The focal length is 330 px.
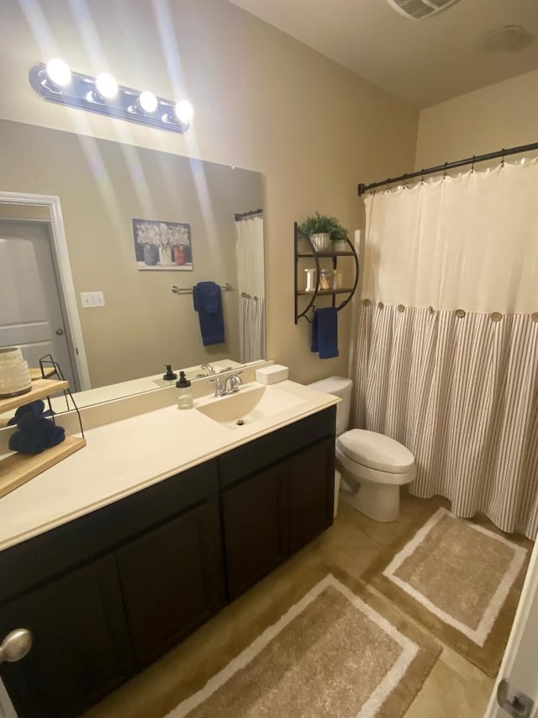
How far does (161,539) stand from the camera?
43.2 inches

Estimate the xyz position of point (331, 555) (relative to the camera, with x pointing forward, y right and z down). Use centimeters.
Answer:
(172, 33, 102)

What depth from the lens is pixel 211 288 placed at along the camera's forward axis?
5.30 feet

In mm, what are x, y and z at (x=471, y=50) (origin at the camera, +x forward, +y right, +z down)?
(1707, 1046, -1597)

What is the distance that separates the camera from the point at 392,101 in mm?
2168

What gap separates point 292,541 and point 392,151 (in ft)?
8.24

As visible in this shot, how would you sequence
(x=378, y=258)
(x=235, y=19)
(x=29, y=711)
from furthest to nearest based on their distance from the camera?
(x=378, y=258)
(x=235, y=19)
(x=29, y=711)

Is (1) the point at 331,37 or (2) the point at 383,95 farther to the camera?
(2) the point at 383,95

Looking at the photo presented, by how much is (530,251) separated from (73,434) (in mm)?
2160

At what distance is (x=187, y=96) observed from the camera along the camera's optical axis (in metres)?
1.38

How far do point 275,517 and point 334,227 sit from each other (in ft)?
5.06

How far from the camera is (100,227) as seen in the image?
1.29 meters

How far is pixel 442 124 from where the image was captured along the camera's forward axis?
7.45 feet

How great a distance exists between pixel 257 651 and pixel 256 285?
1.62 m

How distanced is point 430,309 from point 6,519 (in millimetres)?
2044

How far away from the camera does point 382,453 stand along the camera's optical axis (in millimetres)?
1872

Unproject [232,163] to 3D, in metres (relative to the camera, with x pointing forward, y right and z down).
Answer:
(1.55, -0.17, -0.92)

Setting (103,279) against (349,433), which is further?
(349,433)

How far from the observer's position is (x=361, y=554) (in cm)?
173

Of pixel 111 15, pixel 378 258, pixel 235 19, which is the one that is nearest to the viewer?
pixel 111 15

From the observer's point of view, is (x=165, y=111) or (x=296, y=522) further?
(x=296, y=522)

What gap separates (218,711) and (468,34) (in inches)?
119

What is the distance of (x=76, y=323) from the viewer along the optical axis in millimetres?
1283
